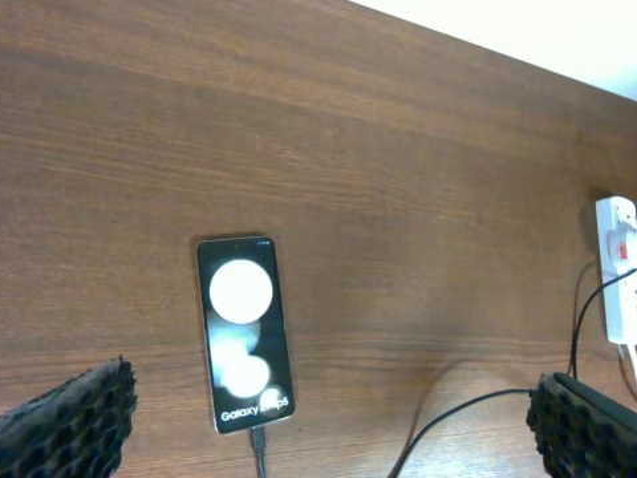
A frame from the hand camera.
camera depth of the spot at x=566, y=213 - 588 mm
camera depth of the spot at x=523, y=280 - 535 mm
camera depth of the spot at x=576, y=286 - 571 mm
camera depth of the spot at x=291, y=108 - 452 mm
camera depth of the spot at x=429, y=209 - 497 mm
